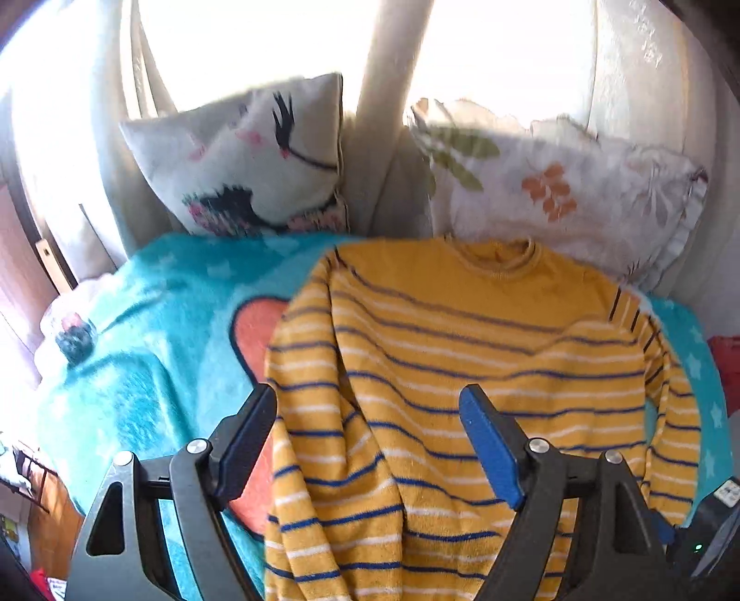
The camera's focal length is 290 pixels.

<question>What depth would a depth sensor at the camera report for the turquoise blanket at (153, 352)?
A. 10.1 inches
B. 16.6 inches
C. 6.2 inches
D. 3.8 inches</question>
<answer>A. 10.1 inches</answer>
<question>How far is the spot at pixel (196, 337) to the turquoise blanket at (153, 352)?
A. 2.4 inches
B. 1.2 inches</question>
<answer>A. 2.4 inches</answer>
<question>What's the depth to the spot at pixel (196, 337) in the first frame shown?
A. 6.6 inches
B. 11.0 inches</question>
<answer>B. 11.0 inches</answer>
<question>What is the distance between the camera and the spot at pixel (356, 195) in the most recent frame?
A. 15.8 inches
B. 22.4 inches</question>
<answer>A. 15.8 inches</answer>
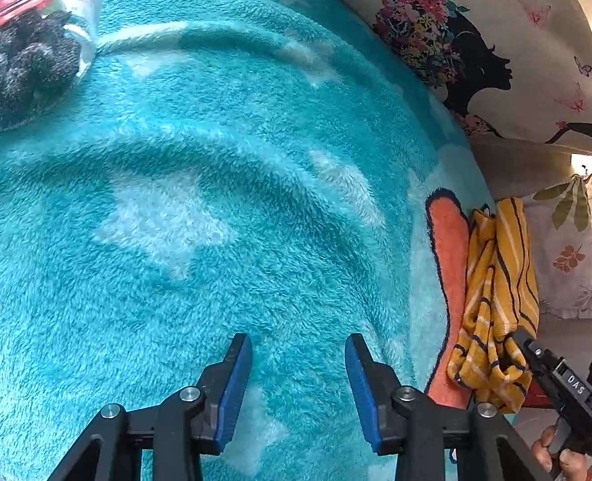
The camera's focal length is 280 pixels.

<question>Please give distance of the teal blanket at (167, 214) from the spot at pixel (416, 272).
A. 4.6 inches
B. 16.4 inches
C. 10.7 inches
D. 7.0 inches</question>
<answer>D. 7.0 inches</answer>
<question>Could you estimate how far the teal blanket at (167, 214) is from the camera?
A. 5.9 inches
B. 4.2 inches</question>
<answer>B. 4.2 inches</answer>
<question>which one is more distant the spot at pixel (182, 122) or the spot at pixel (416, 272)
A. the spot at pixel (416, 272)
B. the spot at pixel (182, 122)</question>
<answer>A. the spot at pixel (416, 272)</answer>
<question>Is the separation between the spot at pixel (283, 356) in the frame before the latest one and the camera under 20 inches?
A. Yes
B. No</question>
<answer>A. Yes</answer>
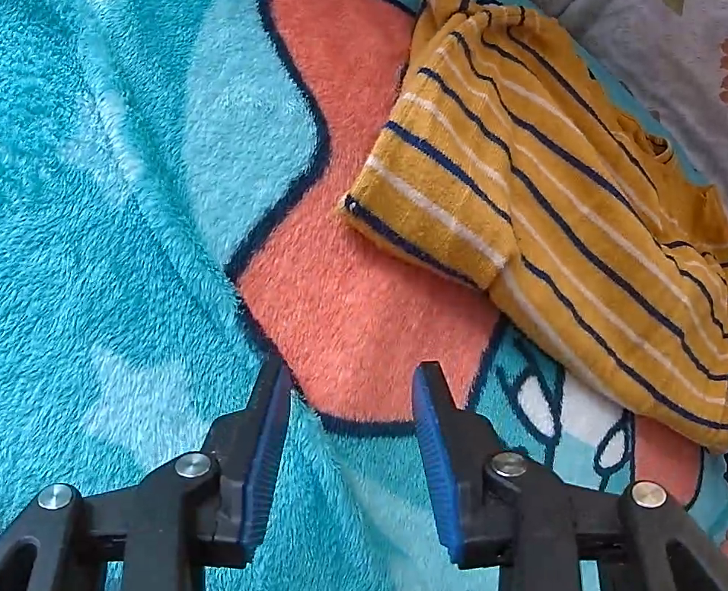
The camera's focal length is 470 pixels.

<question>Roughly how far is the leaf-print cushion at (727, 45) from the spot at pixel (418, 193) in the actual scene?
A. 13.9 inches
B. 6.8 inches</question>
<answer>A. 13.9 inches</answer>
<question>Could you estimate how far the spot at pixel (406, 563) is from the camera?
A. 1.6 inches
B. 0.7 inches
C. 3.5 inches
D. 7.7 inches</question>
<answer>D. 7.7 inches</answer>
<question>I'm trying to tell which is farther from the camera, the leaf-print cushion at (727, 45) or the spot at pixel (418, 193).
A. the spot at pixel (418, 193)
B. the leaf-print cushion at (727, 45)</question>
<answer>B. the leaf-print cushion at (727, 45)</answer>
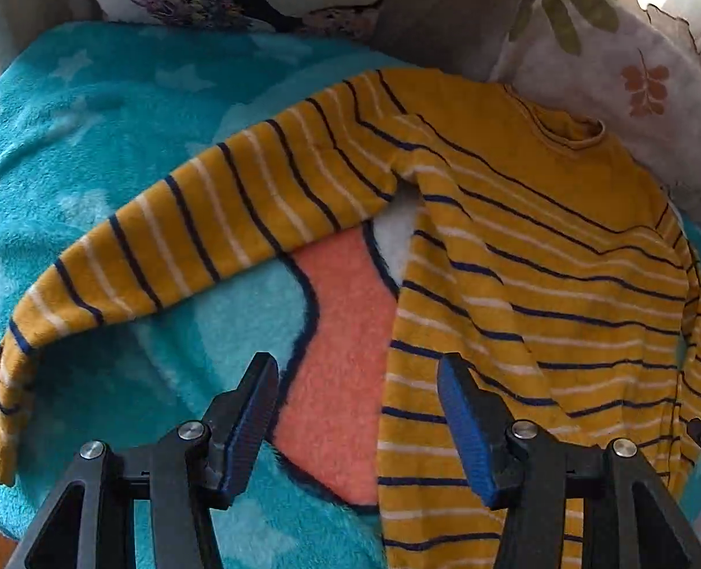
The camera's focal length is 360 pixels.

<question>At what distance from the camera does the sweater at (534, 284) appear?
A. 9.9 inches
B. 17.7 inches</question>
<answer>A. 9.9 inches</answer>
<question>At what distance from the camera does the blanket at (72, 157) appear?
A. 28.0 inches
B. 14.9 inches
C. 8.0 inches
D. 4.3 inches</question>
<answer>C. 8.0 inches</answer>
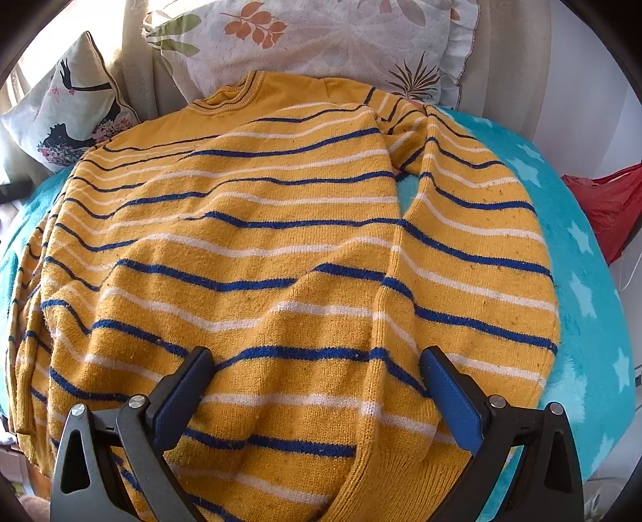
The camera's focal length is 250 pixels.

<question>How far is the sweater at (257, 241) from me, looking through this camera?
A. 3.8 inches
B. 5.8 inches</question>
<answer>B. 5.8 inches</answer>
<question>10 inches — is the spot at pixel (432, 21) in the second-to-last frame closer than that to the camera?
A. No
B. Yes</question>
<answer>A. No</answer>
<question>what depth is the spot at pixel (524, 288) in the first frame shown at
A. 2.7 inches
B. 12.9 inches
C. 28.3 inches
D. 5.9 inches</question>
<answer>B. 12.9 inches</answer>
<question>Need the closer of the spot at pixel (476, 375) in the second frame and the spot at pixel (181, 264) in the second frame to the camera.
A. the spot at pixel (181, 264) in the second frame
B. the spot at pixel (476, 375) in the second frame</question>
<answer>A. the spot at pixel (181, 264) in the second frame</answer>
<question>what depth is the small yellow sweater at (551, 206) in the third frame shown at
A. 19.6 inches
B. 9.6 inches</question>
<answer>B. 9.6 inches</answer>
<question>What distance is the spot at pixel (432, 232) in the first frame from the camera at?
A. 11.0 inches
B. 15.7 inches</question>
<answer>B. 15.7 inches</answer>
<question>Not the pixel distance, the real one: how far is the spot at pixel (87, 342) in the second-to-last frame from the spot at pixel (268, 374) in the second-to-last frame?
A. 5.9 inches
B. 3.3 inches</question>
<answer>A. 5.9 inches</answer>
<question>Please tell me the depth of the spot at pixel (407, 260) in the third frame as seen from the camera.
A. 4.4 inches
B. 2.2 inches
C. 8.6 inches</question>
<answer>C. 8.6 inches</answer>
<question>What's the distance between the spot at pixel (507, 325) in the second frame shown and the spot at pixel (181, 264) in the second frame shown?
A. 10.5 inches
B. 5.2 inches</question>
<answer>A. 10.5 inches</answer>
